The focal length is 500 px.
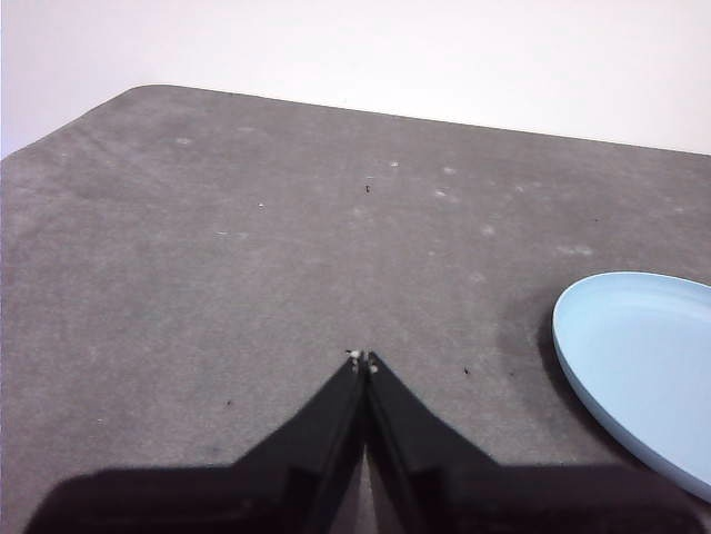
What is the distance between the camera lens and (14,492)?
0.21 m

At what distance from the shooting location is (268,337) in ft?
1.03

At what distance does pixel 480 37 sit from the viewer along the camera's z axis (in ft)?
2.27

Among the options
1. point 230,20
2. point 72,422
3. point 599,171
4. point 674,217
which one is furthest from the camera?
point 230,20

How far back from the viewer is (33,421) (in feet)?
0.80

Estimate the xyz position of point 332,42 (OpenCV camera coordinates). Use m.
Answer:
(-0.044, -0.314, 0.706)

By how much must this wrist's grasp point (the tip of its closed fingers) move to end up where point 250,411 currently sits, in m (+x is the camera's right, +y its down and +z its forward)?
(-0.059, 0.048, 0.132)

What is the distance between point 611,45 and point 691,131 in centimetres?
19.1

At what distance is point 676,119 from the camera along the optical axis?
2.434 feet

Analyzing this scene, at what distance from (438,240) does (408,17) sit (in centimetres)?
39.5

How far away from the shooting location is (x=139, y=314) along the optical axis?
31.8 centimetres

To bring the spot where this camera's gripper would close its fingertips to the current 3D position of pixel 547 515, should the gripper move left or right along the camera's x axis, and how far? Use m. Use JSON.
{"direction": "right", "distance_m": 0.019}

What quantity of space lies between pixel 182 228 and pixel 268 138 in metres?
0.23

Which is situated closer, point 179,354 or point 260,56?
point 179,354

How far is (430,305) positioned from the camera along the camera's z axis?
0.36 meters

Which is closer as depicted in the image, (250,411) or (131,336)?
(250,411)

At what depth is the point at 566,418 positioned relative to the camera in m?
0.29

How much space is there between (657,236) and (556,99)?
31.1 cm

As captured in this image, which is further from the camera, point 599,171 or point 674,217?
point 599,171

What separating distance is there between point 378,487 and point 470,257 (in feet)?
1.12

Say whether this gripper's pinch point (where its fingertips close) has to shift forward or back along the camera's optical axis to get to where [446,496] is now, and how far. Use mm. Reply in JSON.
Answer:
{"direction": "back", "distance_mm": 79}

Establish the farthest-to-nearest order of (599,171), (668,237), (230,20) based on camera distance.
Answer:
(230,20)
(599,171)
(668,237)

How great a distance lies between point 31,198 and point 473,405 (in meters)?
0.39

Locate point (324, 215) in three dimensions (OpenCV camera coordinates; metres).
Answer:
(-0.036, -0.048, 0.459)

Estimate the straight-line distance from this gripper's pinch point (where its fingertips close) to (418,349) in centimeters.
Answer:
19.3

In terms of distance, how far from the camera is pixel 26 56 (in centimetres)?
72.3

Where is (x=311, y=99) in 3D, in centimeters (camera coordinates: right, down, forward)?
(-7.8, -25.0, 75.0)
